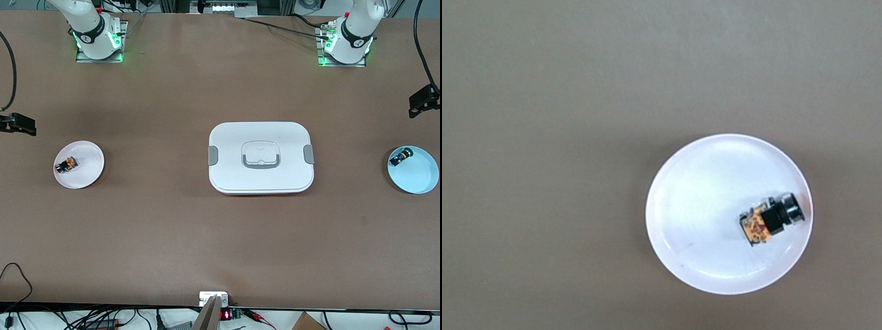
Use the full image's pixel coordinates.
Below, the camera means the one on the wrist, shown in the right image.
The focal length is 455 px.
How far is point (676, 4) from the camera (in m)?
0.455
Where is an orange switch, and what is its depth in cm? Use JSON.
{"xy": [769, 220], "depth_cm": 48.5}
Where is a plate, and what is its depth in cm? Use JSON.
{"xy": [701, 222], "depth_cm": 51.4}
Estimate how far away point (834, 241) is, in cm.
52.3
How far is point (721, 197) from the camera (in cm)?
50.6
